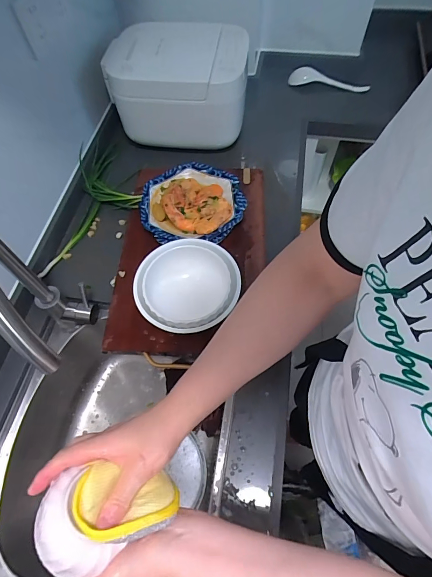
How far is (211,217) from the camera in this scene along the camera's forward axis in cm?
68.8

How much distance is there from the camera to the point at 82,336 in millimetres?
699

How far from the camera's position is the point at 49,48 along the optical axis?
648 mm

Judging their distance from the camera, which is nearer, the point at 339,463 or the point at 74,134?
the point at 339,463

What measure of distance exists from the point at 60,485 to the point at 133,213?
0.56 m

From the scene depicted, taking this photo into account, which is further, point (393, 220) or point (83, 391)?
point (83, 391)

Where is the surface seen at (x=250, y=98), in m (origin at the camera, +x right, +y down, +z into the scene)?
(0.095, -0.528, 0.933)

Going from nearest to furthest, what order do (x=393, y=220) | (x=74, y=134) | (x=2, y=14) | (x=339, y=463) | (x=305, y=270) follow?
(x=393, y=220) < (x=305, y=270) < (x=339, y=463) < (x=2, y=14) < (x=74, y=134)

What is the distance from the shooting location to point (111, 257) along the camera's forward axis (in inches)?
29.31

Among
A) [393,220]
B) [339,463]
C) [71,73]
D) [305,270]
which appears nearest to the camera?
[393,220]

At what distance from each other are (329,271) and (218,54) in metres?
0.57

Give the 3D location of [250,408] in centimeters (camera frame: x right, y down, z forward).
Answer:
(5.8, 19.9, 56.1)

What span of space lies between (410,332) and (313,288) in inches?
5.75

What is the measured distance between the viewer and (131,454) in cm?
33.3

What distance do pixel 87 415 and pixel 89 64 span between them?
0.80 metres

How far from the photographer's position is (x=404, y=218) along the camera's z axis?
23.1 cm

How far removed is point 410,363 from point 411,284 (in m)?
0.05

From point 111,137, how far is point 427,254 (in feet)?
2.74

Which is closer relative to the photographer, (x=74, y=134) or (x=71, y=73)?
(x=71, y=73)

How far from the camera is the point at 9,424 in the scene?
60.3 cm

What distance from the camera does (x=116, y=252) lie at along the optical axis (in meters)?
0.75

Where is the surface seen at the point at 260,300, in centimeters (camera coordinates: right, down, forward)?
(5.0, 1.3, 38.2)

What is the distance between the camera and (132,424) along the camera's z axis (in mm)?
348
